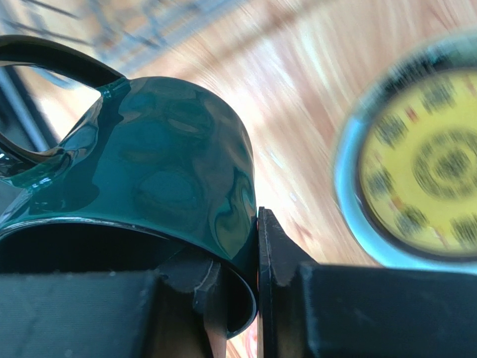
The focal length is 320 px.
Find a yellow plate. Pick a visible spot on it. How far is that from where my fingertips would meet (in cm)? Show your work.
Where the fingertips would meet: pixel (240, 214), depth ≈ 14.9 cm
Yellow plate: pixel (461, 158), depth ≈ 24.4 cm
Ahead = object depth - fingertip depth = 24.4 - 14.9 = 9.5 cm
Right of the fingertips ≈ 16.9 cm
Down from the fingertips ≈ -3.2 cm
Total distance = √(ahead² + right² + down²) = √(9.5² + 16.9² + (-3.2)²) = 19.6 cm
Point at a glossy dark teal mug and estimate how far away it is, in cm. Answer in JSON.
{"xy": [138, 192], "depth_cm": 8.5}
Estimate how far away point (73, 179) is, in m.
0.086
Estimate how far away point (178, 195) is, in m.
0.090
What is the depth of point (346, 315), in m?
0.031
